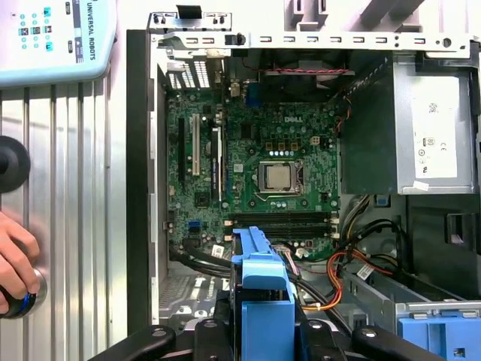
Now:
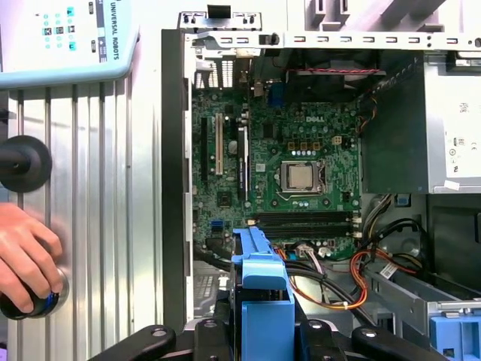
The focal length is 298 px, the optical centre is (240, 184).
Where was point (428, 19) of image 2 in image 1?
[408, 20]
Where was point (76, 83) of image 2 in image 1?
[54, 84]
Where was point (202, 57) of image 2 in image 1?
[173, 57]
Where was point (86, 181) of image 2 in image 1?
[64, 182]
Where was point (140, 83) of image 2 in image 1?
[118, 84]
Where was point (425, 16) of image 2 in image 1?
[405, 16]
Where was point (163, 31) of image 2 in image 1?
[128, 31]
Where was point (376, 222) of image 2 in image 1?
[355, 222]
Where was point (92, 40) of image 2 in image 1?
[68, 41]
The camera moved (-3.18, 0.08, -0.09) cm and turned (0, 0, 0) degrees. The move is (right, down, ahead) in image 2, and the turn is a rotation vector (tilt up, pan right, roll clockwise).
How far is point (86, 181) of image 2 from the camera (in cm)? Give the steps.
In image 1: (64, 182)
Lens distortion: small
Corrected for the turn = (64, 182) rotated by (0, 0, 0) degrees = (64, 182)
Shift in x = 64 - 86 = -22 px
Pixels from centre = 64 - 240 = -176 px
Depth = (focal length · move right - pixels from centre · move ahead) / shift = (298 · (-3.18) - (-176) · (-0.09)) / (-22) = (-947.64 - 15.84) / (-22) = -963.48 / (-22) = 43.8 cm
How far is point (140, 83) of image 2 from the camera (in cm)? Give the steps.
In image 1: (118, 84)
Lens distortion: small
Corrected for the turn = (118, 84) rotated by (0, 0, 0) degrees = (118, 84)
Shift in x = 118 - 140 = -22 px
Pixels from centre = 118 - 240 = -122 px
Depth = (focal length · move right - pixels from centre · move ahead) / shift = (298 · (-3.18) - (-122) · (-0.09)) / (-22) = (-947.64 - 10.98) / (-22) = -958.62 / (-22) = 43.6 cm
